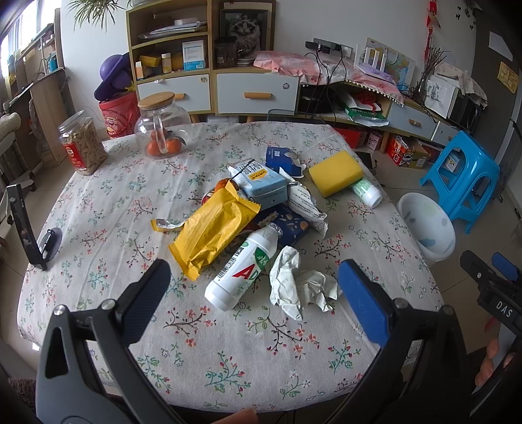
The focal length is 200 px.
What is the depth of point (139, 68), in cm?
65.7
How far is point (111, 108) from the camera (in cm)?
78.1
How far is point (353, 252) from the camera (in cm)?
26.5
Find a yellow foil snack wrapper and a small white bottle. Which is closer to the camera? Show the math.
Yellow foil snack wrapper: pixel (225, 214), depth ~ 22.4 cm
Small white bottle: pixel (223, 292), depth ~ 19.3 cm
Depths: 19.3 < 22.4
Closer to the camera: small white bottle
